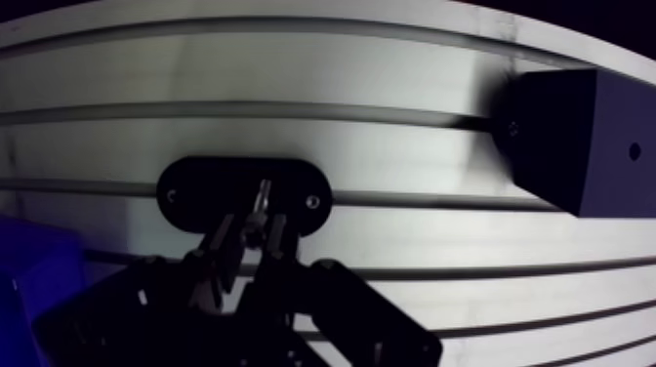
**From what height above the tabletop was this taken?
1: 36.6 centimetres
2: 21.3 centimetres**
2

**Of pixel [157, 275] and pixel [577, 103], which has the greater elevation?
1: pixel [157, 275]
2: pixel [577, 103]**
1

